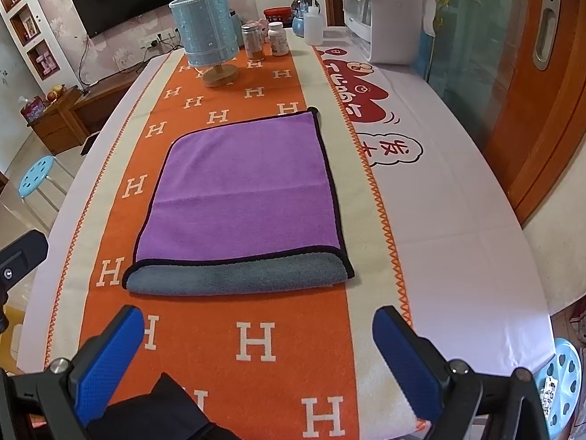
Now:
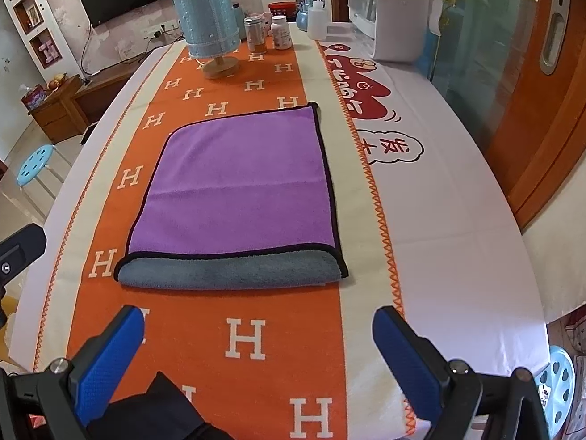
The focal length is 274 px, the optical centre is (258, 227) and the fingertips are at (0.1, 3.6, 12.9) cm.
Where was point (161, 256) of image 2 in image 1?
[169, 263]
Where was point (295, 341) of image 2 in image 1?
[304, 342]
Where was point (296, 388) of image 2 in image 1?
[307, 388]
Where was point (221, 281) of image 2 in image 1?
[230, 286]
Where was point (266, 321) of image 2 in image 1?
[276, 323]
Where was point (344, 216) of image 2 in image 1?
[348, 218]
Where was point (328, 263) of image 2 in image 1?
[334, 264]
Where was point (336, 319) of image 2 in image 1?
[343, 319]
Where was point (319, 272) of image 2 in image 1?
[325, 273]
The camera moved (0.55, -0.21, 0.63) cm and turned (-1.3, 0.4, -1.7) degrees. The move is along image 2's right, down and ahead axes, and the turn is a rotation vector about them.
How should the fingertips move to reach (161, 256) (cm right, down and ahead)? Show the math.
Match in image 1: (169, 263)
Lens distortion: small
Corrected for the turn = (169, 263) rotated by (1.3, -0.4, 1.7) degrees = (166, 254)
Disparity in x = 166 - 161 = 5 px, too small to triangulate
Depth ≈ 34.0 cm
Right of the camera ≈ -12.7 cm
Down from the camera ≈ 3.8 cm
Offset = (right, down, depth) - fingertips = (-12.7, 3.8, 34.0) - (0.1, 3.6, 12.9) = (-12.8, 0.2, 21.1) cm
Between the fingers? no
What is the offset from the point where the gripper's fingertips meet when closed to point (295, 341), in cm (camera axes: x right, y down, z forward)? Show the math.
Match in image 1: (304, 342)
Lens distortion: small
Corrected for the turn = (304, 342) rotated by (1.3, -0.4, 1.7) degrees = (298, 336)
Disparity in y = 336 - 341 = -5 px, too small to triangulate
Depth ≈ 27.7 cm
Right of the camera ≈ 3.9 cm
Down from the camera ≈ 12.4 cm
Offset = (right, down, depth) - fingertips = (3.9, 12.4, 27.7) - (0.1, 3.6, 12.9) = (3.8, 8.8, 14.8) cm
Between the fingers? no
